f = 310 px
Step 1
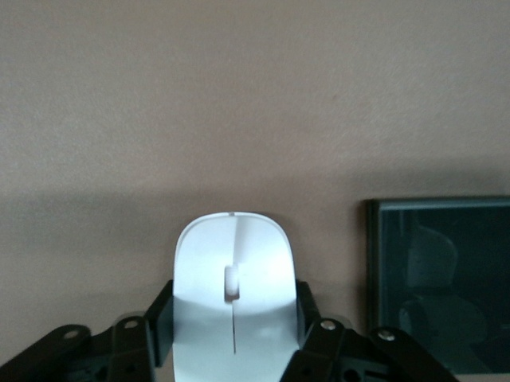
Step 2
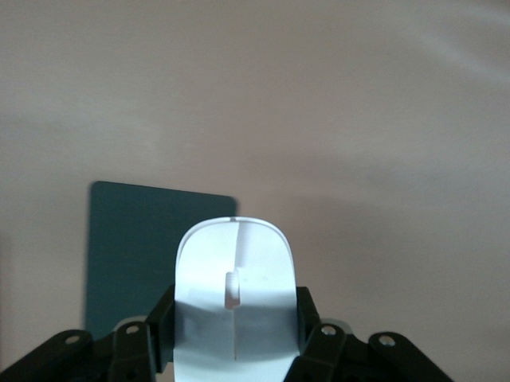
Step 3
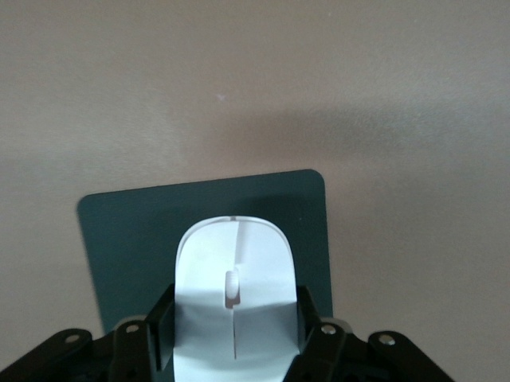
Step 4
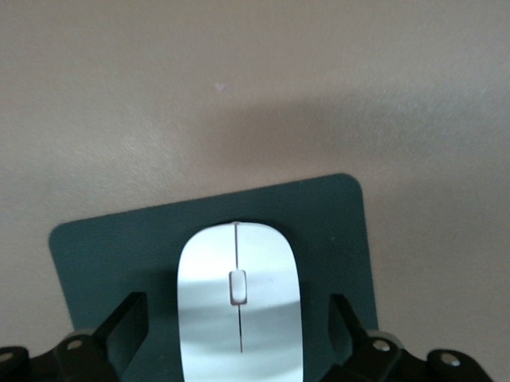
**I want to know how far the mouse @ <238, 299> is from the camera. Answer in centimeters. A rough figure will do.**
14

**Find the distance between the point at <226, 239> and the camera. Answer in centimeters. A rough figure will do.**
14

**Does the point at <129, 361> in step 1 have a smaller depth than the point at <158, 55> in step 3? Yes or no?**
yes

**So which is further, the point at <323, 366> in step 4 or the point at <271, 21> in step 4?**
point at <323, 366> in step 4

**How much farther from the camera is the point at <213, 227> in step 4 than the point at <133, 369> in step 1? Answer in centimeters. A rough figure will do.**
6

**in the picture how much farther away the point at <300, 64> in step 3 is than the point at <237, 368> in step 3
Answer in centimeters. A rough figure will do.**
6

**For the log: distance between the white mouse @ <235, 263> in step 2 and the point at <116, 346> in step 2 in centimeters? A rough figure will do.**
5

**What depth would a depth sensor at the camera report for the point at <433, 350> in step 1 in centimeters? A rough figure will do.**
14

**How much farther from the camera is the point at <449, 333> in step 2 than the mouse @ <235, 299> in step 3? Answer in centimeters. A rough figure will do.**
25

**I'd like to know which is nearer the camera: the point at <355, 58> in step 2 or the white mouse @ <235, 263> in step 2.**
white mouse @ <235, 263> in step 2

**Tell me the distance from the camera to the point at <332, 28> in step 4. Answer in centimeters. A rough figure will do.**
15

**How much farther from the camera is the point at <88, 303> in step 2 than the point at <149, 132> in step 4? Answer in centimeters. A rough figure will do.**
20

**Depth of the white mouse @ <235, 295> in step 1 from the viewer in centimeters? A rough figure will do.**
13

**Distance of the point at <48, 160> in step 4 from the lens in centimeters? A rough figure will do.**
15

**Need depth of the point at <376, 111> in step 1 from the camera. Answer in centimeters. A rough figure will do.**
15

